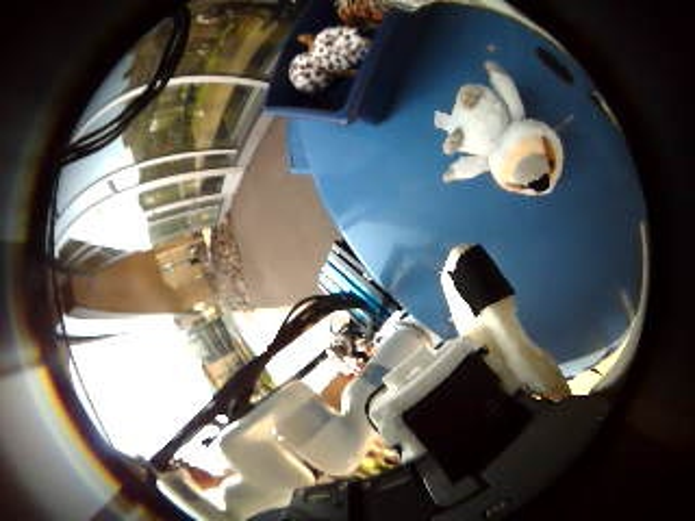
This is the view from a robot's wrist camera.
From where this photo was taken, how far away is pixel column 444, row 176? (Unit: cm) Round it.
17 cm
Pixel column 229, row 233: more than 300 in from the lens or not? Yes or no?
no
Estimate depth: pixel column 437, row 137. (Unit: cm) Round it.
17 cm
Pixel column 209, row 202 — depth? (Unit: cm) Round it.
277 cm
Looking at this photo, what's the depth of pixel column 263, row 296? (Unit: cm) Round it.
319 cm
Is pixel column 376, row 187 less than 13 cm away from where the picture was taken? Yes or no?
no
